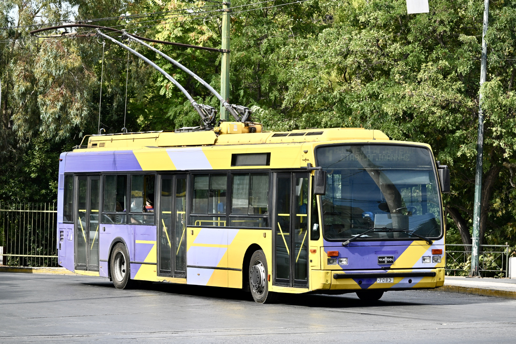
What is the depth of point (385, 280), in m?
33.13
